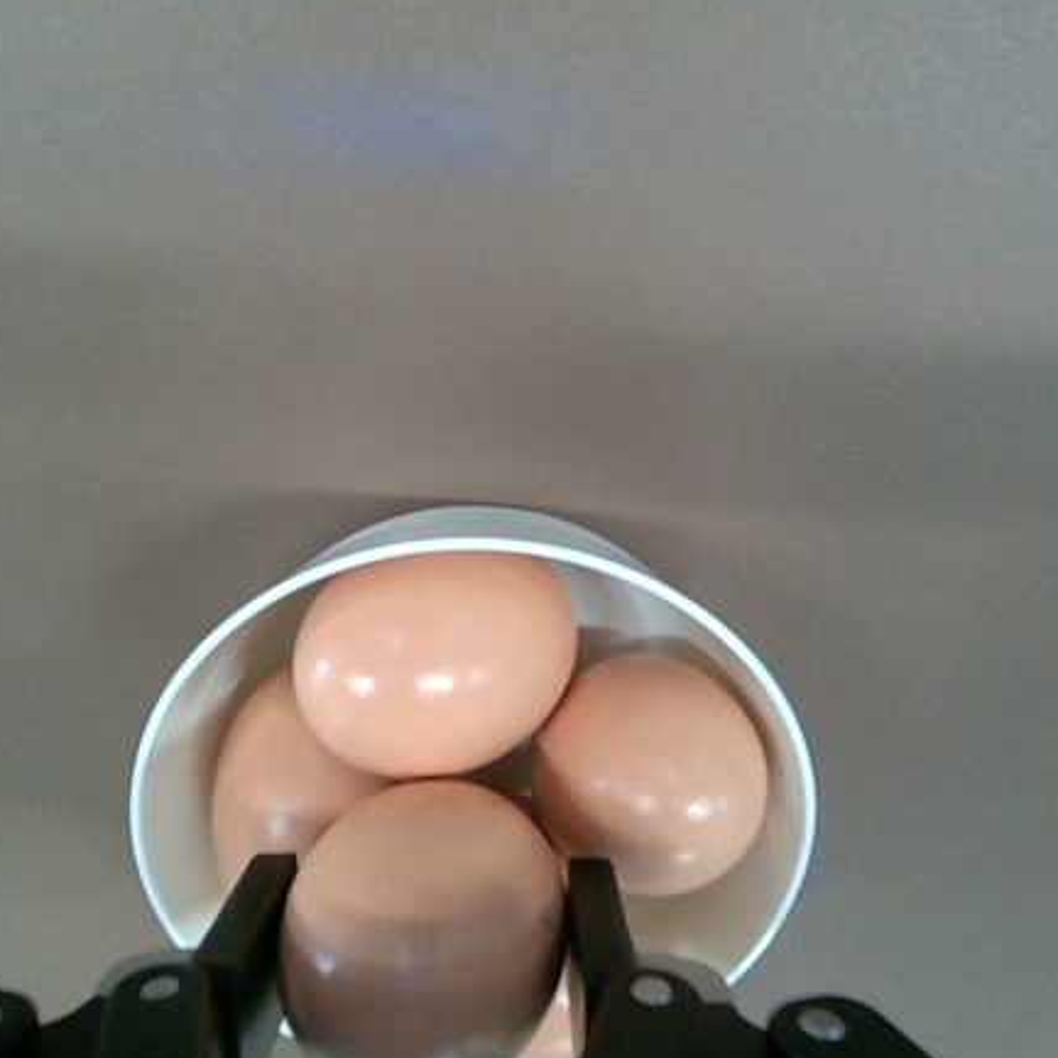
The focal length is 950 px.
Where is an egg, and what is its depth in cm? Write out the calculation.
Location: (422, 936)
Edge pixels: (282, 939), (559, 939)
Apparent size = 559 - 282 = 277 px
Physical size ≈ 4.0 cm
Depth = focal length * physical size / apparent size = 950 * 4.0 / 277 = 13.7 cm
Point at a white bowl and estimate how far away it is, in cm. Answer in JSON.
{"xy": [780, 753], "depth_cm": 16.8}
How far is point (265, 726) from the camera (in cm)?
17.2
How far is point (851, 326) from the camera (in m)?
0.175
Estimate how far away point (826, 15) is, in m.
0.154
